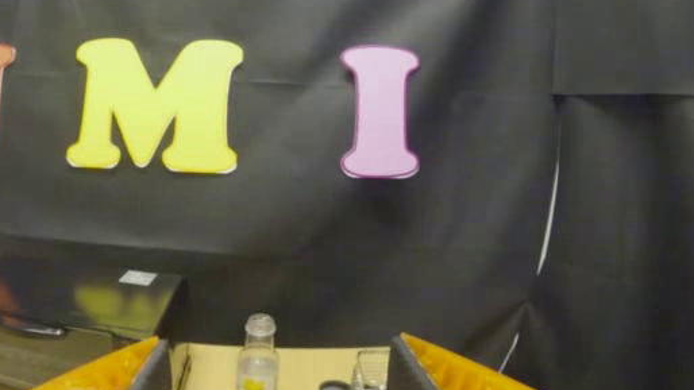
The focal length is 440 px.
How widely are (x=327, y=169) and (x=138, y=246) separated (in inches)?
16.91

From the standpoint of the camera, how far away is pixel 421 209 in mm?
909

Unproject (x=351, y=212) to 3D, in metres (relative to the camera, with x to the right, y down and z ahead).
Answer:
(0.010, 0.041, 0.883)

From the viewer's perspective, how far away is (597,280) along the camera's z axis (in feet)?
2.53

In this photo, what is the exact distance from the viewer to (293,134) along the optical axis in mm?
852

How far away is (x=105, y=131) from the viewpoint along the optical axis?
0.77 m

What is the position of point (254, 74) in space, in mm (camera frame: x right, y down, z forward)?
(-183, -278, 836)

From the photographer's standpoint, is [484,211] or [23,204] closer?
[23,204]

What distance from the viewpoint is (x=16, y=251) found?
688mm

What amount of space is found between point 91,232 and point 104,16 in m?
0.54

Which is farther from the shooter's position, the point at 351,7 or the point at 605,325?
the point at 351,7

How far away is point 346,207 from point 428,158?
0.21 metres

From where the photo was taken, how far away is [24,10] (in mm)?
651

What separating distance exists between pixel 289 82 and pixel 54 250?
631mm

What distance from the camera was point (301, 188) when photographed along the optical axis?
861 millimetres

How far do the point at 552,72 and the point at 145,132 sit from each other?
959 millimetres

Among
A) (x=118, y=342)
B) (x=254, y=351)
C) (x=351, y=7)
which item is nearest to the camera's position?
(x=118, y=342)

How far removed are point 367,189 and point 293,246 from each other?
19.9cm

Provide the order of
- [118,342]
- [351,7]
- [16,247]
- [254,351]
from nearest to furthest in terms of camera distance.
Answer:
1. [118,342]
2. [254,351]
3. [16,247]
4. [351,7]

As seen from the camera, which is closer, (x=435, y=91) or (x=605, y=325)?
(x=605, y=325)

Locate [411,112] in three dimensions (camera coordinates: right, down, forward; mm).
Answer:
(138, -192, 887)

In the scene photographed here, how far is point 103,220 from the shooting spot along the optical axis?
790 mm

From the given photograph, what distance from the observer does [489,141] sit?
925 millimetres
